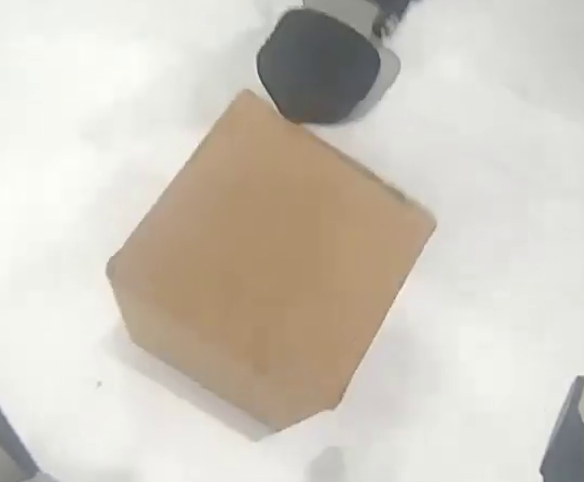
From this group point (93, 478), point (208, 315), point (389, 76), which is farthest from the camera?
point (389, 76)

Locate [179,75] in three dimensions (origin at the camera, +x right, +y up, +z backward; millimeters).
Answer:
(-57, 82, -288)

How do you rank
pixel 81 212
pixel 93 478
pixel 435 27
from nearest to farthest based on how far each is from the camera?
pixel 93 478, pixel 81 212, pixel 435 27

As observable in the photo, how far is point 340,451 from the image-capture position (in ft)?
0.736

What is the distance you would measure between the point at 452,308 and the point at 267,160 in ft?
0.473

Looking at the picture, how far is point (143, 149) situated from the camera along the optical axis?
0.265 meters

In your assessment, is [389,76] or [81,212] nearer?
[389,76]

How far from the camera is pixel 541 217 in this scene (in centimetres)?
31.3

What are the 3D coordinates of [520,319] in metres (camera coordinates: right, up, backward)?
(0.127, -0.042, -0.279)

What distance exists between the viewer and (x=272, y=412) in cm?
19.3

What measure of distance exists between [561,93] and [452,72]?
0.084 m

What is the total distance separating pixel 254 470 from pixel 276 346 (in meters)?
0.087

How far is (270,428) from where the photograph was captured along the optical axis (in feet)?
0.723

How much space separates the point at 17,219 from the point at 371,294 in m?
0.162

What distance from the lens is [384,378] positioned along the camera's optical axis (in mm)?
245

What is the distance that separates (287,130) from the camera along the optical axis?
0.184 meters

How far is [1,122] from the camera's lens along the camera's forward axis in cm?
25.3

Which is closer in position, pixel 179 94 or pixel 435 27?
pixel 179 94

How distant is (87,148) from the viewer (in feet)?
0.847

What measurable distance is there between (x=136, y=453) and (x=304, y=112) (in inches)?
6.14

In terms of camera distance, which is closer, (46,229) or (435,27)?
(46,229)

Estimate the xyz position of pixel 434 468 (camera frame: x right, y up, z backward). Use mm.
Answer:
(69, -108, -231)

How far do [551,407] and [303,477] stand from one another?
0.144m
